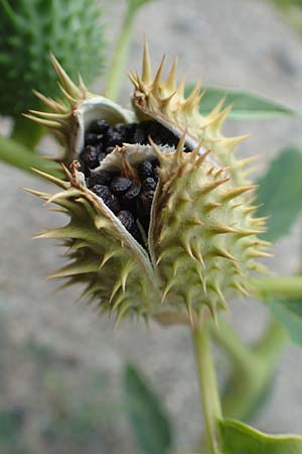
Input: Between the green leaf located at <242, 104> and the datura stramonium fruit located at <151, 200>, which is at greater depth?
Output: The green leaf is more distant.
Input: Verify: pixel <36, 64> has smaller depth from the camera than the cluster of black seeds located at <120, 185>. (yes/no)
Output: No
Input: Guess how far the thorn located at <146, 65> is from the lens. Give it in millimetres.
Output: It's roughly 177 mm from the lens.
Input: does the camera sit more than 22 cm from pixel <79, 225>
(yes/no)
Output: No
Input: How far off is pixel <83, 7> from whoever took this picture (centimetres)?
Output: About 21.7 cm.
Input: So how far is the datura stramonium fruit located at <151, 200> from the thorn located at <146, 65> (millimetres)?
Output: I get 27 mm.
